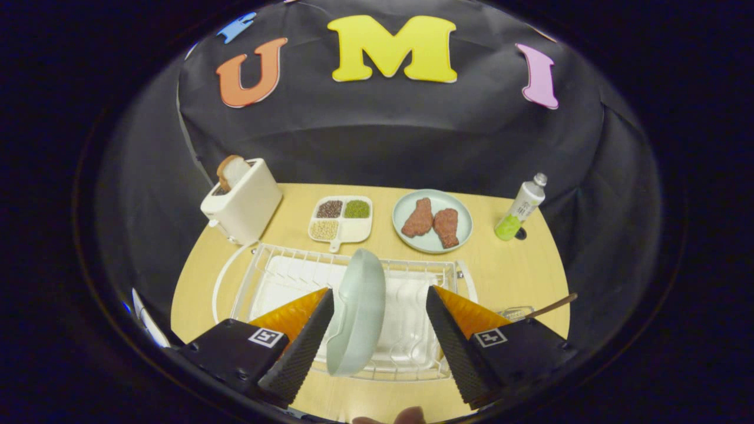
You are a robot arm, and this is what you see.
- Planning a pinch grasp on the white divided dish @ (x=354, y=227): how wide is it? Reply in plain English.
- The true width of the white divided dish @ (x=354, y=227) is 6.6 inches.
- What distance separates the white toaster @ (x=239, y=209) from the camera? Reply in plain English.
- The camera sees the white toaster @ (x=239, y=209) at a depth of 14.2 inches.
